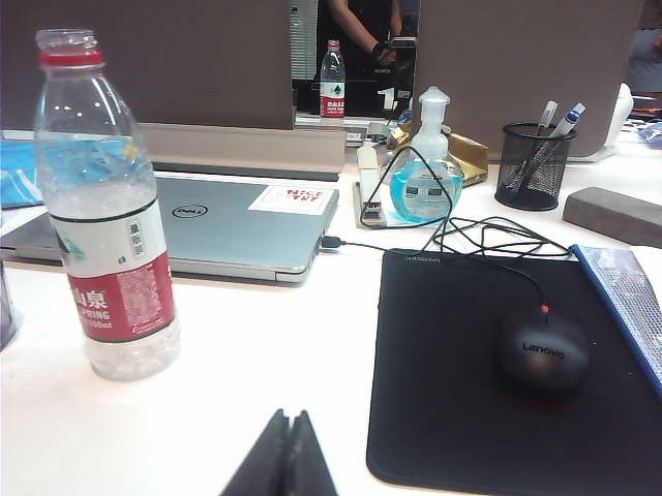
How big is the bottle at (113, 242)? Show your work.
Actual span ≈ 22.4 cm
Edges: (55, 30), (150, 374)
Span in pixels = √((150 - 55)² + (374 - 30)²) = 357 px
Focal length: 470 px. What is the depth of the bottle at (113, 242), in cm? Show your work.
Distance = focal length × actual span / span in pixels = 470 × 22.4 / 357 = 29.5 cm
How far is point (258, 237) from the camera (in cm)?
49.3
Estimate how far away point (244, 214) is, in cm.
54.7
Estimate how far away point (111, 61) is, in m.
0.80
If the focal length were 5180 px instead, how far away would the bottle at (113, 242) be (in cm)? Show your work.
Distance = focal length × actual span / span in pixels = 5180 × 22.4 / 357 = 325.0 cm
